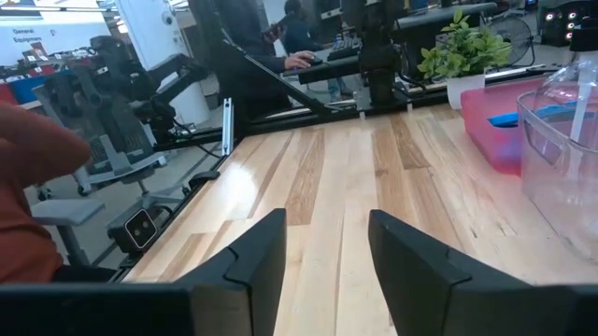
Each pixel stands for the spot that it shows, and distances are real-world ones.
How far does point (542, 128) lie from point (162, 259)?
41.1cm

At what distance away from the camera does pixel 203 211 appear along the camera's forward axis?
1.448 ft

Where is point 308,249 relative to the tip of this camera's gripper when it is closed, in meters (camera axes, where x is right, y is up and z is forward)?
(0.001, -0.068, 0.218)

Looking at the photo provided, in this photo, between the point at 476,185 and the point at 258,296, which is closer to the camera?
the point at 258,296

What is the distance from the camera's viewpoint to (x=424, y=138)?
478 mm

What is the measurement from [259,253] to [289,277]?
0.24m

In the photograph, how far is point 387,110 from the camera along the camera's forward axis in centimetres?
60.7

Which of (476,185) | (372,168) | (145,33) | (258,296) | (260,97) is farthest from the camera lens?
(145,33)

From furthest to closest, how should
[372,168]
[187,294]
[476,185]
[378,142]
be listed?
[378,142] > [372,168] > [476,185] > [187,294]

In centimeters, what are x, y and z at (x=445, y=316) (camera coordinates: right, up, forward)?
(3.0, -3.0, 6.0)

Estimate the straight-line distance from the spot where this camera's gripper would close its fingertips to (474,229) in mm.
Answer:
253

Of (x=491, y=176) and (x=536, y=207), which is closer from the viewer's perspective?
(x=536, y=207)

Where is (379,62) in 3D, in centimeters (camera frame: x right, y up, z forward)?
(17.1, 22.6, 63.4)

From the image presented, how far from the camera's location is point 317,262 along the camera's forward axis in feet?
1.01

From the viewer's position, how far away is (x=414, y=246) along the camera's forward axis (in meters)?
0.07

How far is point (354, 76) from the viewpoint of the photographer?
27.30 inches

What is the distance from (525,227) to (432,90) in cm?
40.8

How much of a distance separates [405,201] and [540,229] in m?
0.13

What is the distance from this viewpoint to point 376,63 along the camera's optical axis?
0.64m

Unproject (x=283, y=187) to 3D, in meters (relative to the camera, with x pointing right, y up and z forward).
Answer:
(-0.021, -0.025, 0.444)

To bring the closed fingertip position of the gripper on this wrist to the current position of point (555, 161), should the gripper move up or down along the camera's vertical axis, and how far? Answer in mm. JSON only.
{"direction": "up", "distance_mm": 26}

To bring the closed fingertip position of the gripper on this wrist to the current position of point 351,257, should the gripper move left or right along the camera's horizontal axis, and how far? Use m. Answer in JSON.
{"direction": "right", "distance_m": 0.043}

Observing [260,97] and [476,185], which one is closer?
[476,185]

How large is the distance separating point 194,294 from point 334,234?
0.31m

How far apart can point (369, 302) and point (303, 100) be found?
0.56m

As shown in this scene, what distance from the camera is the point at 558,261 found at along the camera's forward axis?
24.9 cm

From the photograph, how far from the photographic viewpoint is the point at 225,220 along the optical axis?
15.88 inches
